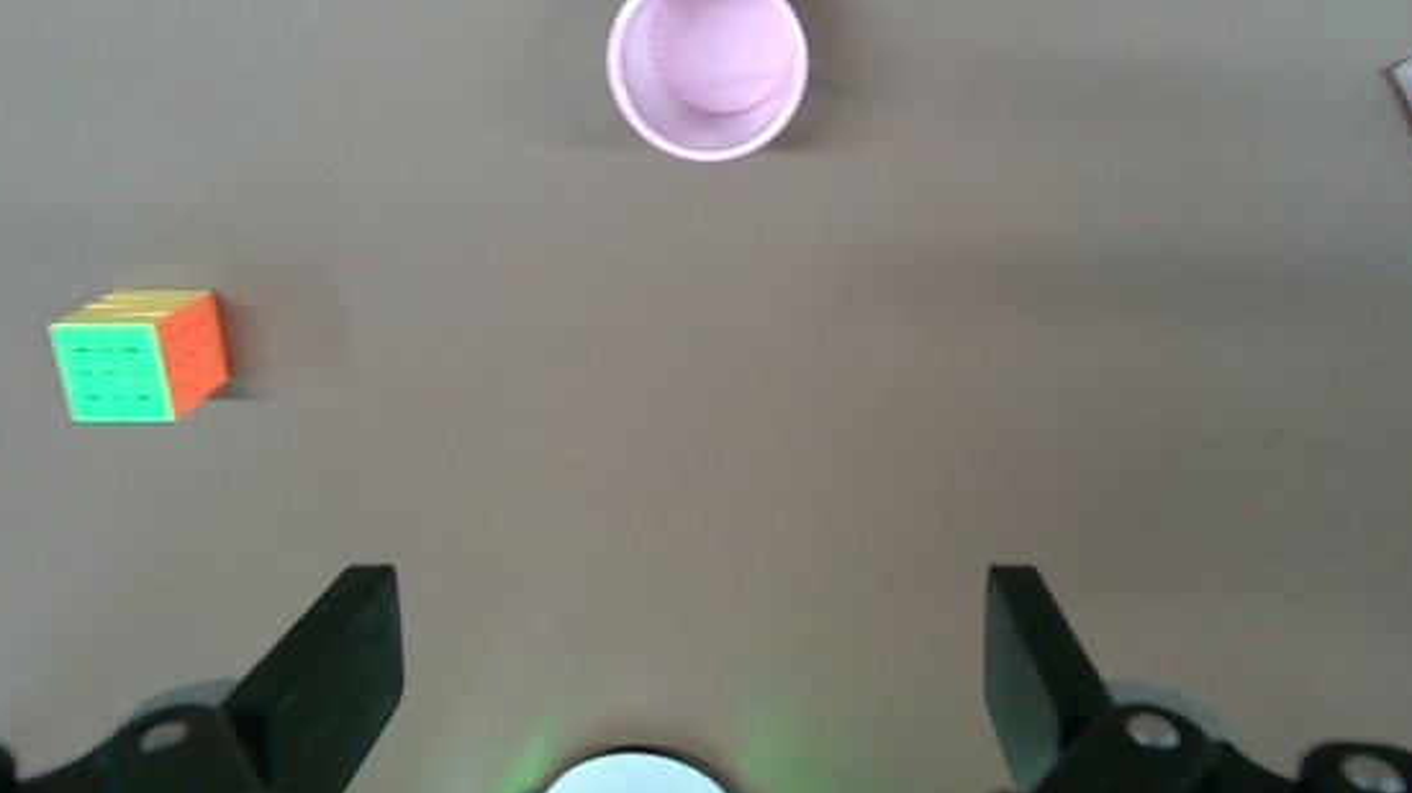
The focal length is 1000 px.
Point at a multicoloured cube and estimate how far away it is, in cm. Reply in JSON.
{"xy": [142, 352], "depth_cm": 54.6}
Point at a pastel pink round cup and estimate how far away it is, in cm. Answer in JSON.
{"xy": [707, 44], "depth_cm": 54.0}
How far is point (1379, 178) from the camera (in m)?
0.554
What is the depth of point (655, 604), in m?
0.654
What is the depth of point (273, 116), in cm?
56.5
